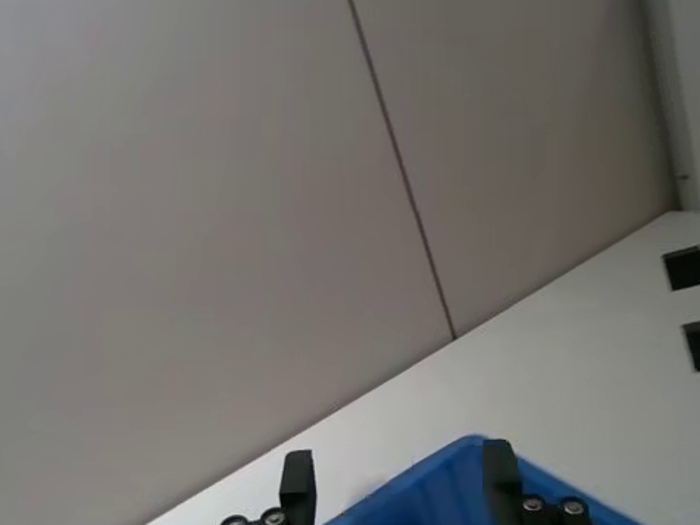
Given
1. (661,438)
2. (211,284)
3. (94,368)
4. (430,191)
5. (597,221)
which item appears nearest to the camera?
(661,438)

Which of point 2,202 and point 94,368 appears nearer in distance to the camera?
point 2,202

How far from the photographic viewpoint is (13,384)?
463mm

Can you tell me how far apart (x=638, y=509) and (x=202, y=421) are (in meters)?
0.37

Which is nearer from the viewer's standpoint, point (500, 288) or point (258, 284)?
point (258, 284)

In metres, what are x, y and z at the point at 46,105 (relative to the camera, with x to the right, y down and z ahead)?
(-0.241, -0.125, 0.466)

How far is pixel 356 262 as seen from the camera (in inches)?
23.95

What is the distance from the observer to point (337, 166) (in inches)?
23.21

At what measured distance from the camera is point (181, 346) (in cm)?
52.9

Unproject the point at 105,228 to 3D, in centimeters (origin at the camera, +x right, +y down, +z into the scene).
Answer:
(-20.5, -2.8, 49.2)

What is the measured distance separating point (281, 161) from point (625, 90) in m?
0.51

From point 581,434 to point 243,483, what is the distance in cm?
29.3

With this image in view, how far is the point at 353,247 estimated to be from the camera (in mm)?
606

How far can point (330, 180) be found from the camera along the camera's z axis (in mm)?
587

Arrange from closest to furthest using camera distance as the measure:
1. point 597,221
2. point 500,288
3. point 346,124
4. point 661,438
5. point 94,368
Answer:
point 661,438, point 94,368, point 346,124, point 500,288, point 597,221

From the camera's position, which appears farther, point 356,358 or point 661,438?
point 356,358

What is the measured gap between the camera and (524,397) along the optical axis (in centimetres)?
51.4

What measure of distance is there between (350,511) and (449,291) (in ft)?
1.22

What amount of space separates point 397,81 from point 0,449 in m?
0.49

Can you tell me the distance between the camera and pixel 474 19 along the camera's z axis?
0.65 metres

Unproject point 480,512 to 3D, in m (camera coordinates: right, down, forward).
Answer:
(0.084, 0.162, 0.369)

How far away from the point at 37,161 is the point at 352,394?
1.209 feet

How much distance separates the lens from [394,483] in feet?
1.14
